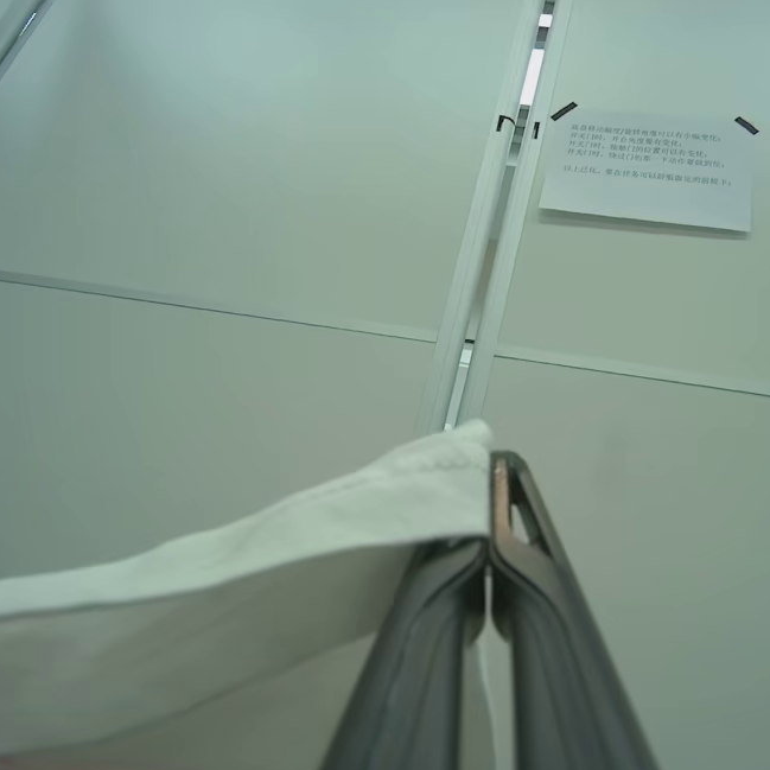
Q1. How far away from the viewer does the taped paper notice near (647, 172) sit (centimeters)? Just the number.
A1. 87

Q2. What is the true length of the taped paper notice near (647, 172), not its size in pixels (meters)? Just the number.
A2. 0.31

